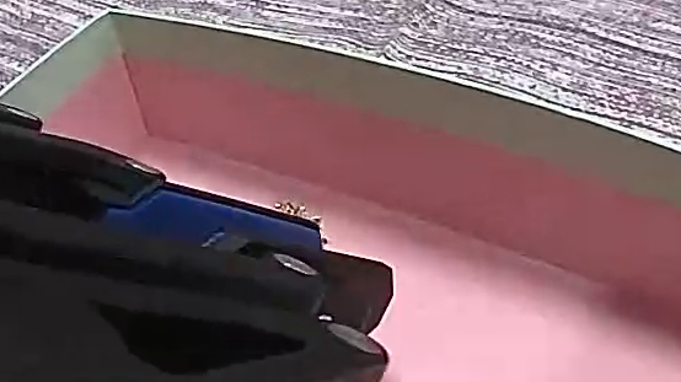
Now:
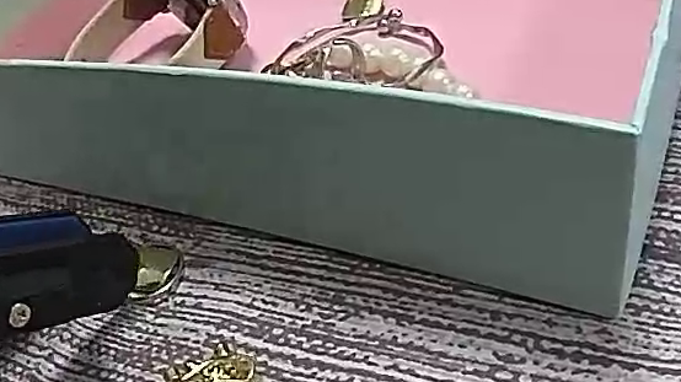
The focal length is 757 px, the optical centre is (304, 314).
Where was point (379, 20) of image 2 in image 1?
hidden
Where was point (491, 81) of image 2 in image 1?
out of view
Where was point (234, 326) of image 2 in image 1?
out of view
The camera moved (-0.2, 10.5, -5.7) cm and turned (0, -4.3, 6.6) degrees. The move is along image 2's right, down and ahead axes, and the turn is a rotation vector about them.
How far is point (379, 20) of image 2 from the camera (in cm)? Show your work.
Same point in image 1: hidden, so can't triangulate
Estimated depth ≈ 22.2 cm
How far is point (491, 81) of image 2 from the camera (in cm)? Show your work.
Same point in image 1: out of view, so can't triangulate
Estimated depth ≈ 19.6 cm
